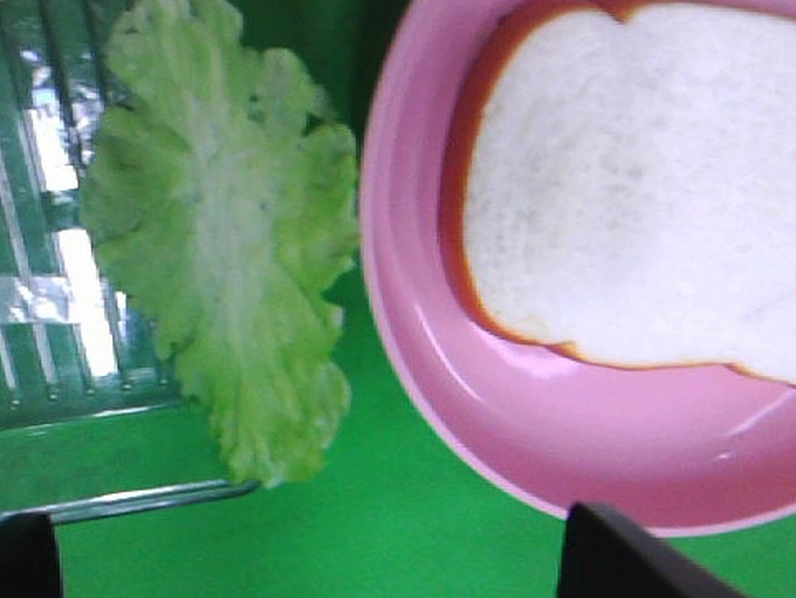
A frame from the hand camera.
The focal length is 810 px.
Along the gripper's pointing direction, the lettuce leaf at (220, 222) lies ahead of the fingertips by 84 mm.
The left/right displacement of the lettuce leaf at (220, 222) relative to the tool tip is 19 mm left.
